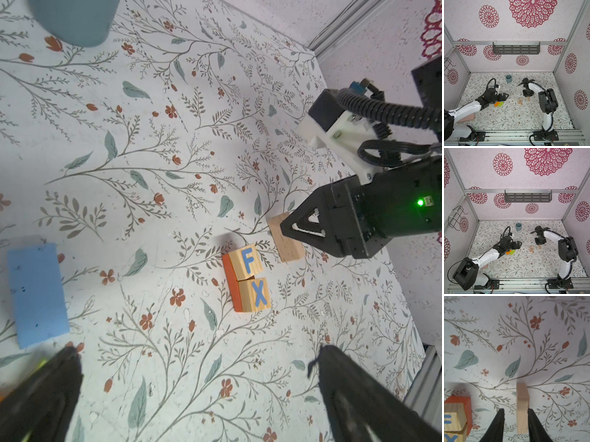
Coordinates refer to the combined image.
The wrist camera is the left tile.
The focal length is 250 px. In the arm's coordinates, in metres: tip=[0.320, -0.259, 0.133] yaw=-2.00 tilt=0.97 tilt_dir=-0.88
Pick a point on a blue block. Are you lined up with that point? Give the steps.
Blue block: pixel (36, 293)
Spot straight below the gripper: (109, 341)
Offset right in the image ~ -0.056 m
Offset up in the image ~ 0.031 m
Image right, in the arm's axes = (cos(yaw), sin(yaw)) = (cos(-2.00), sin(-2.00)) = (-0.416, -0.909)
Image up, in the arm's axes = (-sin(yaw), cos(yaw)) = (0.909, -0.416)
Move = offset right * image right + offset up * image up = -0.056 * (-0.416, -0.909) + 0.031 * (0.909, -0.416) = (0.051, 0.038) m
Target = tip + move = (0.320, -0.259) + (0.051, 0.038) = (0.371, -0.221) m
Length of the move = sqrt(0.051**2 + 0.038**2) = 0.064 m
Lined up (within 0.02 m)? 0.064 >= 0.02, so no
